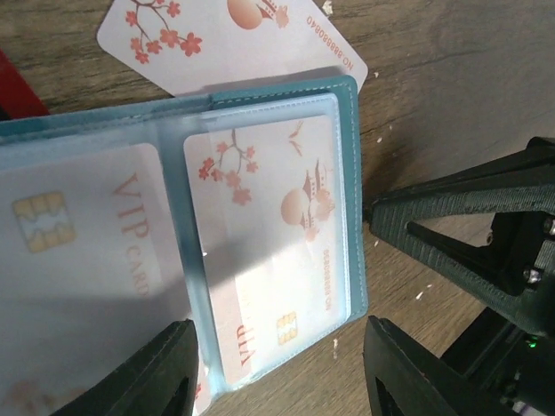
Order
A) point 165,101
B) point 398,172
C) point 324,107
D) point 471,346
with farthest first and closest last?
point 471,346 > point 398,172 > point 324,107 > point 165,101

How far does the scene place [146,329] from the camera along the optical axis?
89 millimetres

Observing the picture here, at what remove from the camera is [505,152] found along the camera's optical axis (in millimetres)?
235

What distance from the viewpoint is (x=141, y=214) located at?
0.085 m

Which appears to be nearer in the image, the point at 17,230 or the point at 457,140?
the point at 17,230

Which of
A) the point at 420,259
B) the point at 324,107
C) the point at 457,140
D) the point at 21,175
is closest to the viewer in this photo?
the point at 21,175

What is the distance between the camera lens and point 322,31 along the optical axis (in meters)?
0.123

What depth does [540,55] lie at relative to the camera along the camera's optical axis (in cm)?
23.5

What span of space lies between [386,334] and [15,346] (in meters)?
0.079

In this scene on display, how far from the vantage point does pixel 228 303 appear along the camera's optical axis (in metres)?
0.110

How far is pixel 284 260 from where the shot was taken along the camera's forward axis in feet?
0.396

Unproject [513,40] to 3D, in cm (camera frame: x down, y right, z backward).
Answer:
(-10.1, 14.2, -20.8)

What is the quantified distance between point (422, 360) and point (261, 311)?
0.063m

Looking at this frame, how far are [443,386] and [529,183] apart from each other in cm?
9.6

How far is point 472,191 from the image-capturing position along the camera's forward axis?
13.0 cm

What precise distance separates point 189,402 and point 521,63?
0.867ft

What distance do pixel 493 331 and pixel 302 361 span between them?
0.225 meters

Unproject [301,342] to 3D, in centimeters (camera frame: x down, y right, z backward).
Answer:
(5.3, 0.9, -13.7)

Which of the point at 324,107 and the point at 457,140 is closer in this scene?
the point at 324,107

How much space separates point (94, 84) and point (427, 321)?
221 millimetres

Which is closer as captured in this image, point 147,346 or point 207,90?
point 147,346

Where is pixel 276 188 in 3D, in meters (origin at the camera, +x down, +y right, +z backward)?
(-0.006, 0.000, -0.112)

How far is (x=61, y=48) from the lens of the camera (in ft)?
0.265
